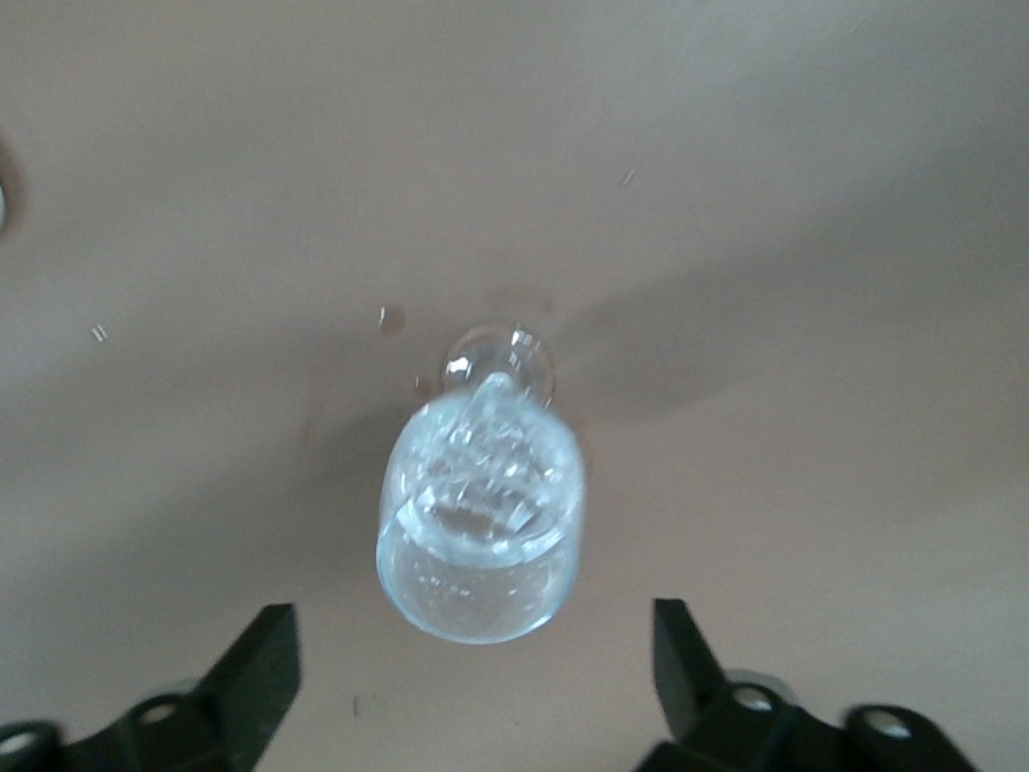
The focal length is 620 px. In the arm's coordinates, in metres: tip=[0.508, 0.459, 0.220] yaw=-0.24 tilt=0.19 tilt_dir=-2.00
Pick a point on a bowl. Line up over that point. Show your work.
Bowl: at (476, 555)
Going straight down, the gripper lands at: (495, 485)
Error right in the image ≈ -0.007 m
Error up in the image ≈ -0.022 m
Image right, in the arm's axes = (cos(yaw), sin(yaw)) = (cos(-0.24), sin(-0.24)) = (0.971, -0.238)
Image up, in the arm's axes = (-sin(yaw), cos(yaw)) = (0.238, 0.971)
Move = error right × image right + error up × image up = -0.007 × (0.971, -0.238) + (-0.022) × (0.238, 0.971) = (-0.012, -0.020) m
Target = tip + move = (0.508, 0.459) + (-0.012, -0.020) = (0.496, 0.439) m
Length of the move = √((-0.012)² + (-0.020)²) = 0.023 m
Lined up already (within 0.02 m)? 0.023 ≥ 0.02, so no
